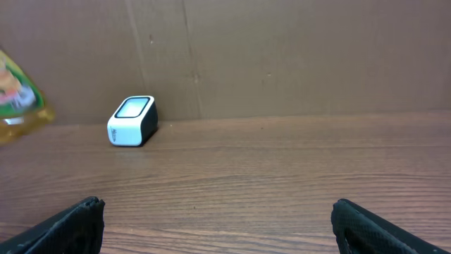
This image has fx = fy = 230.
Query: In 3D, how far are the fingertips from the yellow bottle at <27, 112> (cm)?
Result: 25.4
